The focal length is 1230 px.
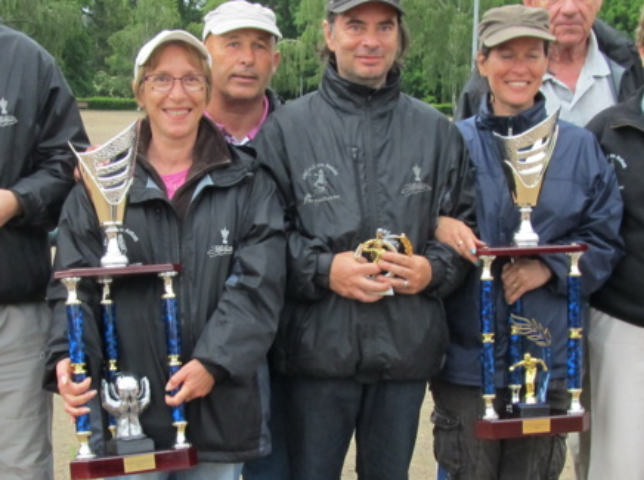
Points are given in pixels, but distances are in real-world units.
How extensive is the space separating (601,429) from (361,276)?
1.02m

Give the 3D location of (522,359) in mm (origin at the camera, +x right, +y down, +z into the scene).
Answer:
(591, 355, 3659)

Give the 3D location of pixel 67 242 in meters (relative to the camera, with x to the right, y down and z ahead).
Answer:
(-0.69, 0.01, 3.32)

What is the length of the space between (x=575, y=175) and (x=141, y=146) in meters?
1.28

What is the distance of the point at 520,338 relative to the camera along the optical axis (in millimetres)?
3682

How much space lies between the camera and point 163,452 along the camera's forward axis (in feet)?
10.6

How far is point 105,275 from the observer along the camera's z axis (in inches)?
126

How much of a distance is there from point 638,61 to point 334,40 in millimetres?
1278

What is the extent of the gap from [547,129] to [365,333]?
79cm

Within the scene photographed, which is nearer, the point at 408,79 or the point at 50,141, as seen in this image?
the point at 50,141

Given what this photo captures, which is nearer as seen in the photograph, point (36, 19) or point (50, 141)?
point (50, 141)

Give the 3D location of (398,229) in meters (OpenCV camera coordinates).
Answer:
(0.22, -0.03, 3.53)

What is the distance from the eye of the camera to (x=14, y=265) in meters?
3.50

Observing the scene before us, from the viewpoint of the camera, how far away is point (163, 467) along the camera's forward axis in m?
3.24

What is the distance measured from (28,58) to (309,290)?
1064 mm

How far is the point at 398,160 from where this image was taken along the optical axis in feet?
11.7

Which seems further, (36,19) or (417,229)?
(36,19)

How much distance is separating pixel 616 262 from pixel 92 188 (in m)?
1.58

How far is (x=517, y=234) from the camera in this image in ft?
11.7

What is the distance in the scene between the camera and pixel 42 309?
142 inches

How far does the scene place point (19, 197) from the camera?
344 centimetres
